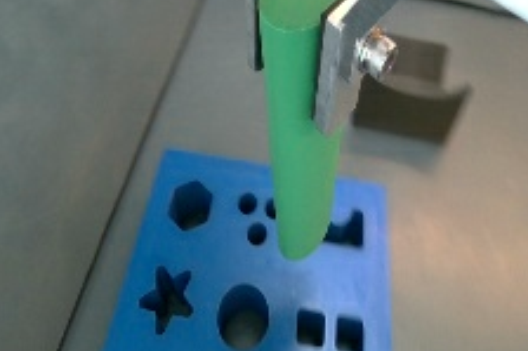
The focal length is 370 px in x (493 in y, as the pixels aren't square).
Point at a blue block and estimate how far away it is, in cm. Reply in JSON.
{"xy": [208, 262], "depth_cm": 32.7}
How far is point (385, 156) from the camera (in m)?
0.45
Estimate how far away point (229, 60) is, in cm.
52.0
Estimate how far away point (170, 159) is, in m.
0.38
